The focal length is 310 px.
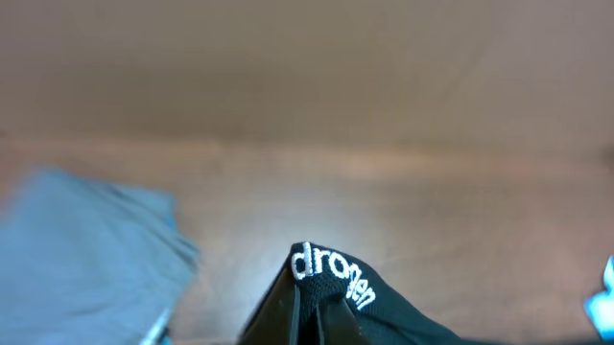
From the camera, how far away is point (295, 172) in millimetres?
657

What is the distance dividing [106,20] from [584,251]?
1046 millimetres

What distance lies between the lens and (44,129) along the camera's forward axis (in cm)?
56.3

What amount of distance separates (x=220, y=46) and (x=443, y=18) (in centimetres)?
32.9

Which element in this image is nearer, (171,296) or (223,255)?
(171,296)

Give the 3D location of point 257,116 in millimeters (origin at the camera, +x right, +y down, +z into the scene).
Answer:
(-97, -109, 598)

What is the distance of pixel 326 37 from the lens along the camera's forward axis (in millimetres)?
458

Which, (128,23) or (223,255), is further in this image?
(223,255)

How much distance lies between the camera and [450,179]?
748 mm

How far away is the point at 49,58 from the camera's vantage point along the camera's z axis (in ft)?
1.417

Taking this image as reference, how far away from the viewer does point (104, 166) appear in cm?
57.0

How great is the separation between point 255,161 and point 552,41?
571 mm

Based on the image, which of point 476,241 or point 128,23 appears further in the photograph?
point 476,241

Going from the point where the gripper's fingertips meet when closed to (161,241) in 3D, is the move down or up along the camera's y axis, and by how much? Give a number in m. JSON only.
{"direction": "down", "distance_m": 0.066}

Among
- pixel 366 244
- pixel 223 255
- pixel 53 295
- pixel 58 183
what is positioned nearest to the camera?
pixel 53 295

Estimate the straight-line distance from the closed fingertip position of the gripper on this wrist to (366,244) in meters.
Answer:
0.540

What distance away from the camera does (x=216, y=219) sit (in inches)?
22.42

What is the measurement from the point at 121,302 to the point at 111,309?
0.012 metres

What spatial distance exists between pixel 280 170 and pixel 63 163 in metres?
0.395

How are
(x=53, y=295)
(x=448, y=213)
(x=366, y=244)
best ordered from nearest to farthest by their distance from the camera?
(x=53, y=295), (x=366, y=244), (x=448, y=213)

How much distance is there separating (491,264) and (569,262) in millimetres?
216

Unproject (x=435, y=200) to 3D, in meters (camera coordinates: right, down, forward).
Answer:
(0.288, 0.062, 0.706)

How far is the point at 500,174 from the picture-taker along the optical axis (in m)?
0.795

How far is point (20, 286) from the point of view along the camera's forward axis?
377 millimetres

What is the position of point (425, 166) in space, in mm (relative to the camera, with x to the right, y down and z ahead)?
(283, -17, 751)

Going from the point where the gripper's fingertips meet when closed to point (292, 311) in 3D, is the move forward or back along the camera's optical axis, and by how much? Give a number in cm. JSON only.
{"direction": "back", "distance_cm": 2.9}

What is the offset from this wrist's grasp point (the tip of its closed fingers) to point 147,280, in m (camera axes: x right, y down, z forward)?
(-0.217, 0.112, 0.325)
